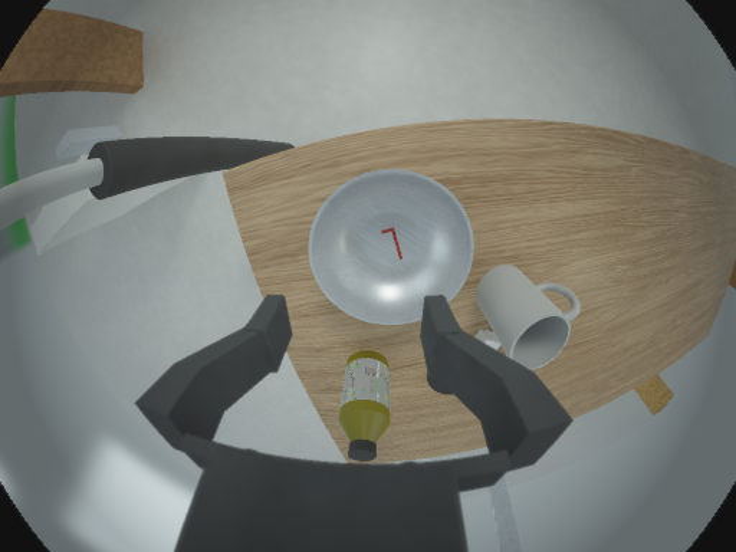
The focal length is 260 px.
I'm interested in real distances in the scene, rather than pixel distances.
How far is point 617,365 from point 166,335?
2.458m

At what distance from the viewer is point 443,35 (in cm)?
77.2

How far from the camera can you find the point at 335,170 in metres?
0.244

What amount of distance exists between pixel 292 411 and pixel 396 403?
5.927 ft

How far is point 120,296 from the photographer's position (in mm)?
1460

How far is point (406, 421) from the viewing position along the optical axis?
0.414 m

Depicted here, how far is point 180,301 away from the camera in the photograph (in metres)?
1.424

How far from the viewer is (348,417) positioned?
0.252m

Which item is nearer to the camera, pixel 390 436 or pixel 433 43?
pixel 390 436

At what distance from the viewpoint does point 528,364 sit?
219mm

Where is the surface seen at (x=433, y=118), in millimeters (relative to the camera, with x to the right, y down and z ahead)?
(280, -673, 958)

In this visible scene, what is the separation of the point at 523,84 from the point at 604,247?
1.102m

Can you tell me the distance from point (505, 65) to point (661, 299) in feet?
3.724

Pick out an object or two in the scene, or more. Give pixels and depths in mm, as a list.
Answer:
- hex key (394, 240): 268 mm
- block (488, 338): 299 mm
- mug (519, 311): 208 mm
- bowl (373, 258): 279 mm
- bottle (365, 404): 259 mm

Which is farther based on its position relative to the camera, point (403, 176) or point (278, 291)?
point (278, 291)

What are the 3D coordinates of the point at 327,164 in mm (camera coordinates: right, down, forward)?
(-41, -111, 242)

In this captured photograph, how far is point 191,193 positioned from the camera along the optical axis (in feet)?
3.682

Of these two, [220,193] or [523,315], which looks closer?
[523,315]
